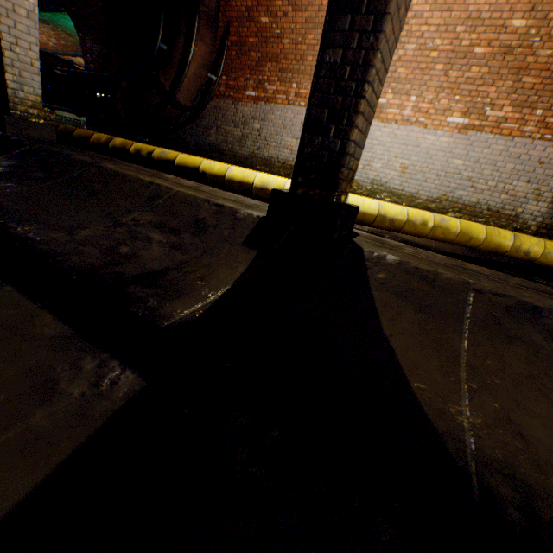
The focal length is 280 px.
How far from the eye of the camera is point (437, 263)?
210 cm

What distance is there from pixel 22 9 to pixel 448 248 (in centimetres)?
760

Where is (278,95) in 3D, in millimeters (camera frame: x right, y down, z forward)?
(55, -4642, 7090)

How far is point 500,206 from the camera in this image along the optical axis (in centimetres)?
562

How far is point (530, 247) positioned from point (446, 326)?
4.32m

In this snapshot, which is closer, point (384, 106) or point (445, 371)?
point (445, 371)

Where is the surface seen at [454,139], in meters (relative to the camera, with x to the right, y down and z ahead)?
(3.65, -2.82, 5.69)

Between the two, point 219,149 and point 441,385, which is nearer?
point 441,385

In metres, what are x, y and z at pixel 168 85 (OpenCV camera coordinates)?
(-2.71, -4.82, 6.96)

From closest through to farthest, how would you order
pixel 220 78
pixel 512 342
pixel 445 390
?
pixel 445 390
pixel 512 342
pixel 220 78

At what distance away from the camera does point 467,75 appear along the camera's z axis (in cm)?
529

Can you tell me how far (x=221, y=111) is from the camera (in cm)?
795

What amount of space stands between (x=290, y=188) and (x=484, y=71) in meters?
5.61

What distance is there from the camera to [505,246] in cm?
448

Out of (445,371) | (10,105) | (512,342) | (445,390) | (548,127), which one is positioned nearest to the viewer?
(445,390)

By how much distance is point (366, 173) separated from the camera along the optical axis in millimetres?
6605

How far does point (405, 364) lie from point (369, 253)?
87 centimetres

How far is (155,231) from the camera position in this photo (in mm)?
2178

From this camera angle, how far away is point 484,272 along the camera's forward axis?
2.15 metres

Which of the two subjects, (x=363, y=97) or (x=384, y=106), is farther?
(x=384, y=106)

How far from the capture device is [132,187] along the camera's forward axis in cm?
272

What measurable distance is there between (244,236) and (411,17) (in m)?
6.15

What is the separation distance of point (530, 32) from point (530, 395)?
651 centimetres
